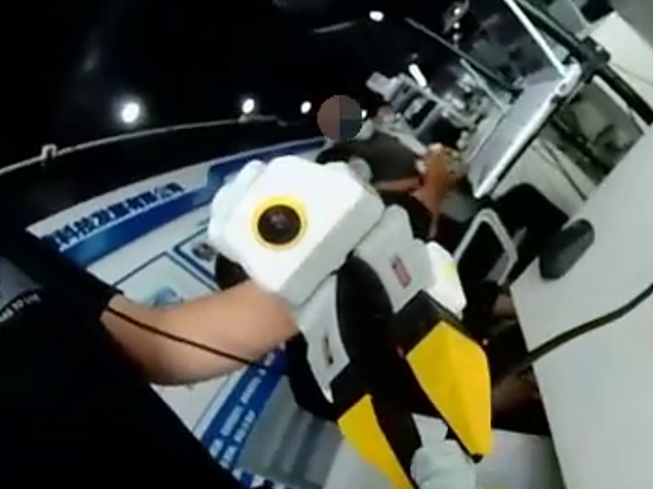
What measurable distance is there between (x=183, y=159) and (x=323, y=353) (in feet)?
9.899

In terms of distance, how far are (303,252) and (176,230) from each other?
7.290 feet

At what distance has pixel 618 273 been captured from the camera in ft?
1.094

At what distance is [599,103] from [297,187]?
7.084 feet

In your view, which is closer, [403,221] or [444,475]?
[444,475]

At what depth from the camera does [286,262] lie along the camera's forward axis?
0.656 feet

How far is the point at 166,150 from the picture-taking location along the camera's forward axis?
2.869 metres

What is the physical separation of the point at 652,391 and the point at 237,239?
300 mm

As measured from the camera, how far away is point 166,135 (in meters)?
3.015

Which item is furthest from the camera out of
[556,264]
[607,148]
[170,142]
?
[170,142]

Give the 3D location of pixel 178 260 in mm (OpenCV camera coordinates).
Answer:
(-817, 61, 2055)

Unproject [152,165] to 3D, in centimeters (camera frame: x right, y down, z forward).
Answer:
(-127.8, -58.9, 261.8)

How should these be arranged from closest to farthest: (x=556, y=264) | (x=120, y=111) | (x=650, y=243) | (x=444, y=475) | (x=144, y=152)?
(x=444, y=475) < (x=650, y=243) < (x=556, y=264) < (x=120, y=111) < (x=144, y=152)

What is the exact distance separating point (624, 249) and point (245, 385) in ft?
5.189

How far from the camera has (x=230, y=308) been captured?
385 mm

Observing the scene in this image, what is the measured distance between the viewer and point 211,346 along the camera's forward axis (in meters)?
0.386

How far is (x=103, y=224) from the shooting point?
1.957 m

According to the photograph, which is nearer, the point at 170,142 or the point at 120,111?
the point at 120,111

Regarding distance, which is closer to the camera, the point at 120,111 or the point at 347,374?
the point at 347,374

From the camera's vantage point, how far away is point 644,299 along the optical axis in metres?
0.269

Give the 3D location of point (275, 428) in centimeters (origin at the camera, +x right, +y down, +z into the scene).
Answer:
(-24.0, 72.3, 147.5)

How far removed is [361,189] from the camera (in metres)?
0.193

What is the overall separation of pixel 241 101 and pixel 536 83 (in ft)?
11.514
